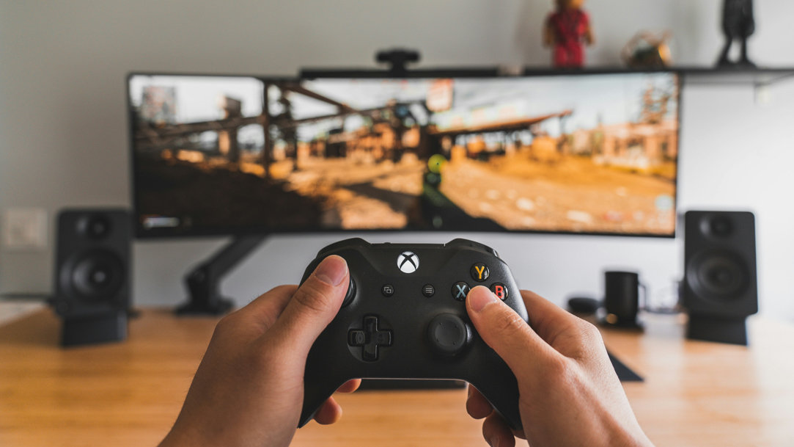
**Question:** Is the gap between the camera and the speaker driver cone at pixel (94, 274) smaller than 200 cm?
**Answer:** yes

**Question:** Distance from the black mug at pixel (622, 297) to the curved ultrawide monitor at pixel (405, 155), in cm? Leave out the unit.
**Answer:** 53.0

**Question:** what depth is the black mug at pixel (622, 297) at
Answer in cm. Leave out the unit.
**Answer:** 111.4

